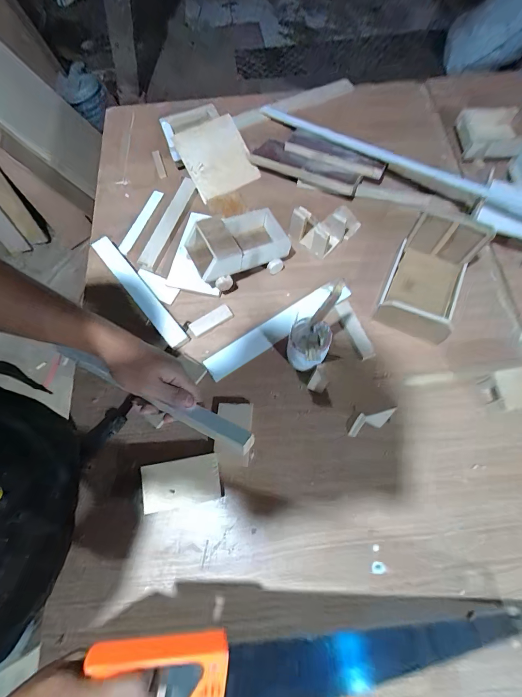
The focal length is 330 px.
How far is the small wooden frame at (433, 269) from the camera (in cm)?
56.6
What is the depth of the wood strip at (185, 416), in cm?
42.2
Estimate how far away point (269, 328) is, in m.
0.586
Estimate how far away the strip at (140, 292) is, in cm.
61.4
